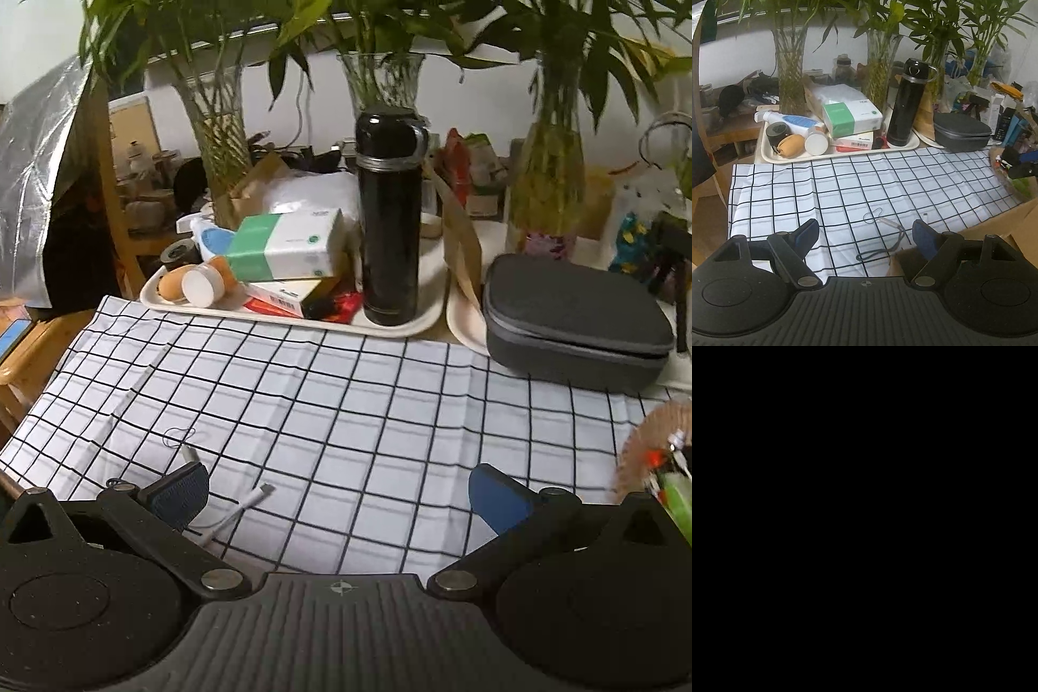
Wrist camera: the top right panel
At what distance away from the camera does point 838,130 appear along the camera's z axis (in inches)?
17.95

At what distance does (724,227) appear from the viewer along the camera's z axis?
29.42 inches

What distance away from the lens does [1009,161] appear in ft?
1.764

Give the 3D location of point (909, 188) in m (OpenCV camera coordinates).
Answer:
(0.100, 0.034, 0.434)

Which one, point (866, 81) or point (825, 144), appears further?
point (866, 81)

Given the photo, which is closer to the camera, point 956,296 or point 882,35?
point 956,296

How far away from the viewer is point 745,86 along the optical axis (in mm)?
726

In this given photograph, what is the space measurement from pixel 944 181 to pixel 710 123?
2.896 feet

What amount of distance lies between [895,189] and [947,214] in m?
0.127

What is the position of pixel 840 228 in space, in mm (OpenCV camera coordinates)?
(-43, 96, 337)

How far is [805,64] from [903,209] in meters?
0.895

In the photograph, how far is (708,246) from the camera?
66.2 cm

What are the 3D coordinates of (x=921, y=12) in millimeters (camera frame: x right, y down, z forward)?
(181, -520, 460)

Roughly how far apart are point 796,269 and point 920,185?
0.411 meters

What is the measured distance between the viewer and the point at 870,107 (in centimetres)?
49.1

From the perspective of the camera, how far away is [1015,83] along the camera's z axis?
1.021 m

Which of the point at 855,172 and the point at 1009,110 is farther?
the point at 1009,110

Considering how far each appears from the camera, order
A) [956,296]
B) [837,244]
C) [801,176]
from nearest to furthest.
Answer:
[956,296] → [837,244] → [801,176]

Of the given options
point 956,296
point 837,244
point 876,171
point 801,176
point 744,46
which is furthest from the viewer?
point 744,46

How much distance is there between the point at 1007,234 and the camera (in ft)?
0.798

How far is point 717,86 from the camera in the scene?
0.771 metres

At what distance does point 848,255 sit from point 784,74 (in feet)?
1.548

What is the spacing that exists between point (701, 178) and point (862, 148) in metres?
0.463
